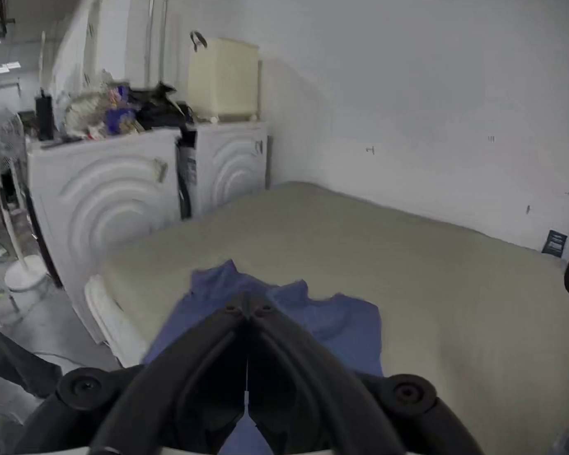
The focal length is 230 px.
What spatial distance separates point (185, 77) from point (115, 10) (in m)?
0.851

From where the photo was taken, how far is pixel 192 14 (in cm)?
121.3

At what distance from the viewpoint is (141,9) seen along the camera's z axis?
0.884 m

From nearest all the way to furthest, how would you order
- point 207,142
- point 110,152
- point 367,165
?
1. point 110,152
2. point 207,142
3. point 367,165

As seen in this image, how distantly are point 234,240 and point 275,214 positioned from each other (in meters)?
0.252

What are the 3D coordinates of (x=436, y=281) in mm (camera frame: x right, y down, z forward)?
(462, 175, 614)

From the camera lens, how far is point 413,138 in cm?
100.7

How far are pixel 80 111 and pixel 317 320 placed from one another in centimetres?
96.9

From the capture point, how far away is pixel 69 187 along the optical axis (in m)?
0.476

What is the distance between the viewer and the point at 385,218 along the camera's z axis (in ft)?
3.290

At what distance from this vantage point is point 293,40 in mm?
1082

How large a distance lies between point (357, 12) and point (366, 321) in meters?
1.383

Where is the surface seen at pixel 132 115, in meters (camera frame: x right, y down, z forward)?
(-0.536, -0.390, 0.643)

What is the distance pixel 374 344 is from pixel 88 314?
92.0cm

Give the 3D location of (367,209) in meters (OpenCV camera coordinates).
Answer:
(0.398, -0.077, 1.083)

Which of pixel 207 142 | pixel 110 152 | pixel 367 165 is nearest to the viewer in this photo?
pixel 110 152

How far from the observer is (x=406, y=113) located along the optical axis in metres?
0.978

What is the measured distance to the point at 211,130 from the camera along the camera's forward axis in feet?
2.948

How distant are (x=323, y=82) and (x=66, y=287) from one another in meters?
1.509

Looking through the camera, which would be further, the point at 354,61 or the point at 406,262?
the point at 354,61

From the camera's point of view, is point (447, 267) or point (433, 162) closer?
point (447, 267)

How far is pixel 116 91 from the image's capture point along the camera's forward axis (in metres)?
0.566

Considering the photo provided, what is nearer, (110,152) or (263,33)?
(110,152)
